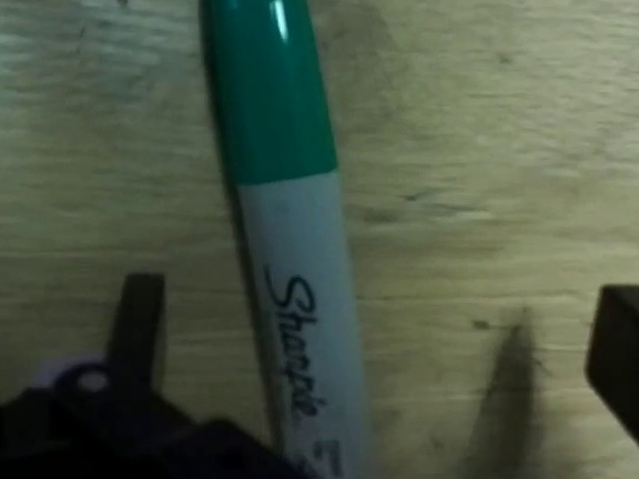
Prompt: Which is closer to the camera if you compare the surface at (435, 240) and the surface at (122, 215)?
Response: surface at (122, 215)

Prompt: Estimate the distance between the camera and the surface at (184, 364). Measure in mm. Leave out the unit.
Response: 172

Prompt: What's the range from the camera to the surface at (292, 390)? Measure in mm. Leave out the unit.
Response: 173

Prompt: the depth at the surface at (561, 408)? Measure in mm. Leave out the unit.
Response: 205

